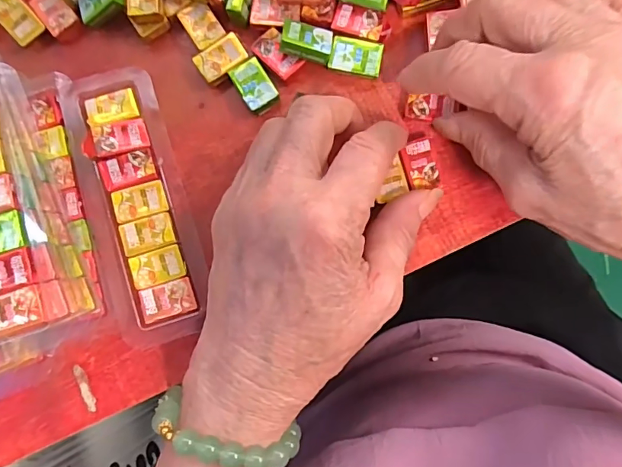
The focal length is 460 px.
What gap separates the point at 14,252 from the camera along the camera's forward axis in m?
0.19

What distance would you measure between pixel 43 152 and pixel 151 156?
0.06 meters

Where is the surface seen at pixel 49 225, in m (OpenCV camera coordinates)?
(-0.122, -0.004, 0.214)

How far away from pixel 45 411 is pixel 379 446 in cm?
17.1

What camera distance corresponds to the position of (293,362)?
0.583 feet

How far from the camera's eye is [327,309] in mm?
173

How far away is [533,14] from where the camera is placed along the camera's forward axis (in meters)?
0.16

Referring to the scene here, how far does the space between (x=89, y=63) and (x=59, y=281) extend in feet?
0.40

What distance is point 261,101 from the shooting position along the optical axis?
0.23m

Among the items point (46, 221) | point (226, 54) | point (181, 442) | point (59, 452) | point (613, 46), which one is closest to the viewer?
point (613, 46)

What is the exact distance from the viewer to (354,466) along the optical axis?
0.23 meters

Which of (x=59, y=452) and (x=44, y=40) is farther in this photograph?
(x=59, y=452)

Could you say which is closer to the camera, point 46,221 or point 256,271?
point 256,271

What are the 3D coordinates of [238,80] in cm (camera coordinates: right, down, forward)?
(-3.6, -7.7, 23.1)

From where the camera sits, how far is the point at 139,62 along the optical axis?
0.24 metres

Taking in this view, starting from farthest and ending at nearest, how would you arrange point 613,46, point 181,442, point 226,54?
point 226,54
point 181,442
point 613,46

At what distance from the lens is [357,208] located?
174mm

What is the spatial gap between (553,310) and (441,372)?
0.393 feet

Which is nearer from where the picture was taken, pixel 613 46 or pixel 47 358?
pixel 613 46

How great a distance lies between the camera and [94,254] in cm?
23.1

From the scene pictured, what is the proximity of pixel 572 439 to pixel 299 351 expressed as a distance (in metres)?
0.14

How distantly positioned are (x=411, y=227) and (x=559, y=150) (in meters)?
0.07

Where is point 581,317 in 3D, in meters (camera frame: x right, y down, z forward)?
(0.210, 0.065, 0.356)
